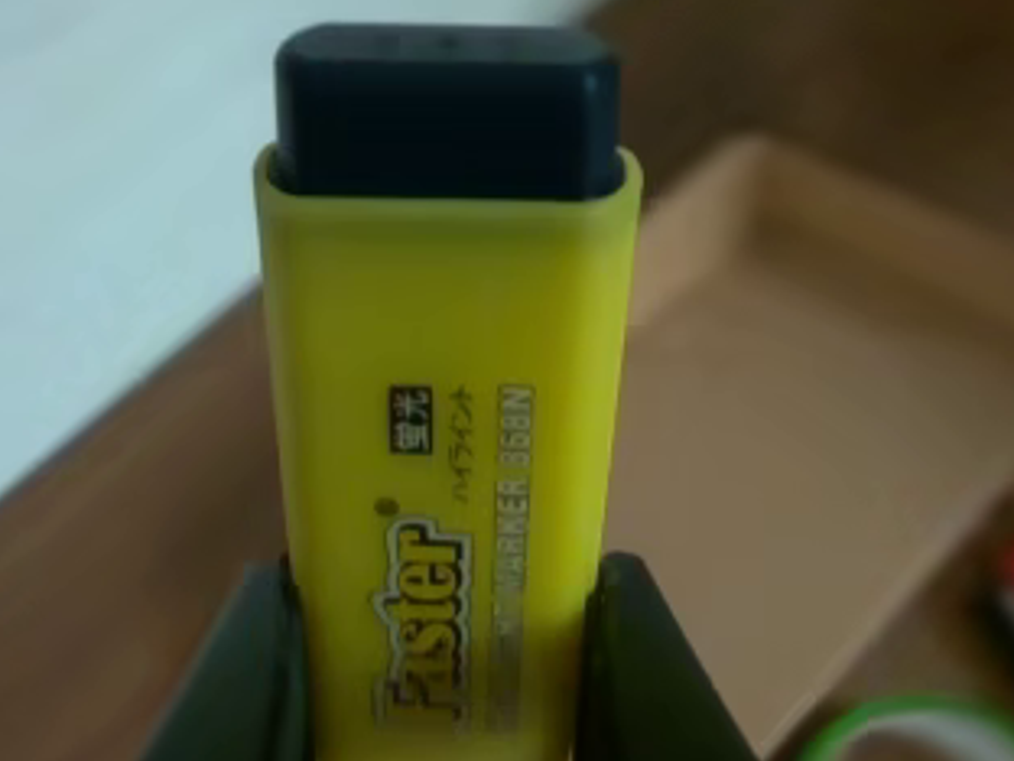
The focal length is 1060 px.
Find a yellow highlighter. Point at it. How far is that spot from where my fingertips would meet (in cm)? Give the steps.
Where the fingertips would meet: at (443, 611), depth ~ 9.5 cm
Yellow highlighter: at (446, 173), depth ~ 7.0 cm
Forward = object depth - fingertip depth = 7.0 - 9.5 = -2.5 cm
Right of the fingertips ~ 0.0 cm
Down from the fingertips ~ -3.8 cm
Distance = sqrt(forward**2 + right**2 + down**2) = sqrt((-2.5)**2 + 0.0**2 + (-3.8)**2) = 4.5 cm
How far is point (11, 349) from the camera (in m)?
0.40
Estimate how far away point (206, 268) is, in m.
0.46
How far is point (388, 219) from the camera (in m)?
0.07
